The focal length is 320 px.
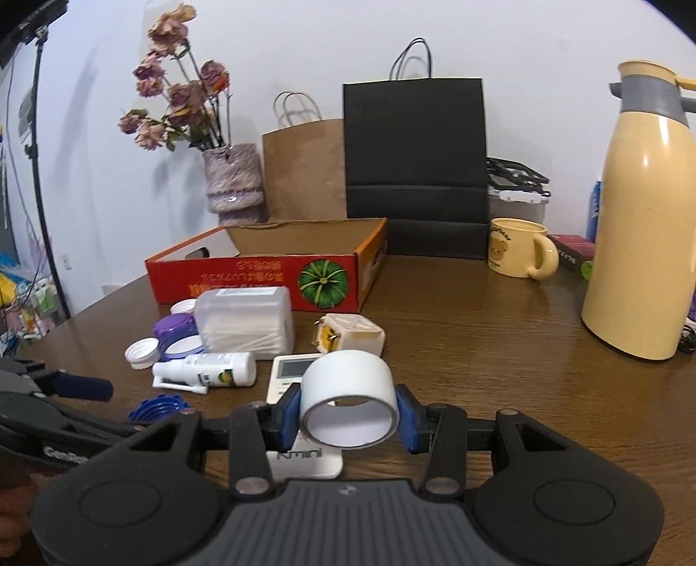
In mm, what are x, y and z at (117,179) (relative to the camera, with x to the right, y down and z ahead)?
(-830, -480, 861)

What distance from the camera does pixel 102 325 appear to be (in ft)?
1.29

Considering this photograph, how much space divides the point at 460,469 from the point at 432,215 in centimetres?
53.0

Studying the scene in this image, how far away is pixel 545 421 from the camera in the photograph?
0.20 metres

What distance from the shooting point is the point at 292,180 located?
0.64 metres

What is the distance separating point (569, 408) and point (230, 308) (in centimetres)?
29.6

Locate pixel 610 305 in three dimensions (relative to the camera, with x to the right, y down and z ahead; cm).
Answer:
(27.3, -0.8, 25.7)

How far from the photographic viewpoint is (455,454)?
2.68 inches

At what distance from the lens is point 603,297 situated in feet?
0.88

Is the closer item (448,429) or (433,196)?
(448,429)

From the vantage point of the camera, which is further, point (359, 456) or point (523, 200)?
point (523, 200)

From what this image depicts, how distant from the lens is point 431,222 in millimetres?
541

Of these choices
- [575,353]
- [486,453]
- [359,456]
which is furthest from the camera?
[575,353]

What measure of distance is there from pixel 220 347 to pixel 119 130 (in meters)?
1.07

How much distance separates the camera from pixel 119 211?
36.17 inches

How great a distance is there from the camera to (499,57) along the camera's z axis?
44.3 cm

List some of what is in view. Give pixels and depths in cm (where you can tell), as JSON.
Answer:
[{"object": "white tape roll", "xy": [348, 392], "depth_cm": 11.5}, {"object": "light stand", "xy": [37, 175]}, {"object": "yellow mug", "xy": [518, 253], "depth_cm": 43.6}, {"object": "white remote", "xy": [292, 370], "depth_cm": 25.5}, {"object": "yellow thermos", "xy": [644, 244]}]

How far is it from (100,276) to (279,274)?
127.3cm
